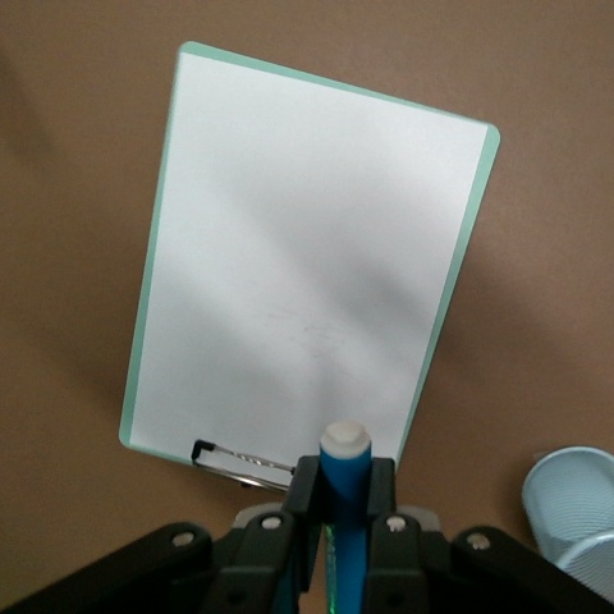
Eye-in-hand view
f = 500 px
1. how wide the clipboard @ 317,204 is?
8.6 inches.
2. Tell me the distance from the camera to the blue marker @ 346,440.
6.0 inches.
